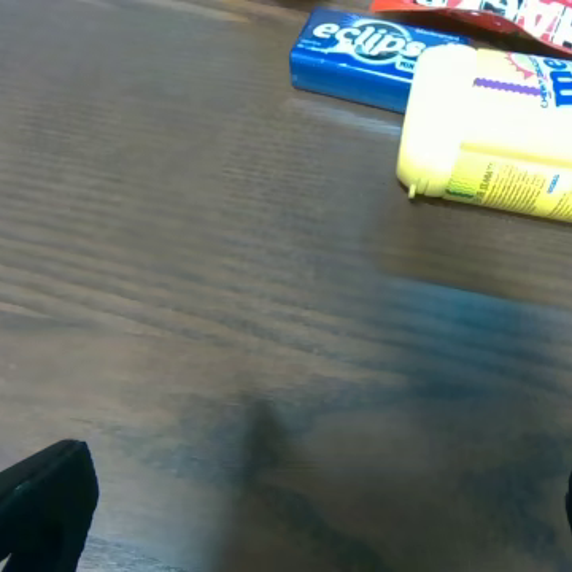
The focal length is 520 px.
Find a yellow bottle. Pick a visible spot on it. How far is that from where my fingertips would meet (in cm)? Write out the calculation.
Where the fingertips would meet: at (323, 469), depth ≈ 9.5 cm
Yellow bottle: at (541, 135), depth ≈ 17.4 cm
Ahead = object depth - fingertip depth = 17.4 - 9.5 = 7.9 cm
Right of the fingertips ≈ 7.3 cm
Down from the fingertips ≈ -8.5 cm
Straight-line distance = sqrt(ahead^2 + right^2 + down^2) = sqrt(7.9^2 + 7.3^2 + (-8.5)^2) = 13.7 cm
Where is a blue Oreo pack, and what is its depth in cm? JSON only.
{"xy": [353, 54], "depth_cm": 23.0}
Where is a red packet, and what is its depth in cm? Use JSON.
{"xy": [558, 23], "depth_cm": 24.6}
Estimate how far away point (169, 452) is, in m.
0.172
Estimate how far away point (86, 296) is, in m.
0.198
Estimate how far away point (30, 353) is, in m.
0.188
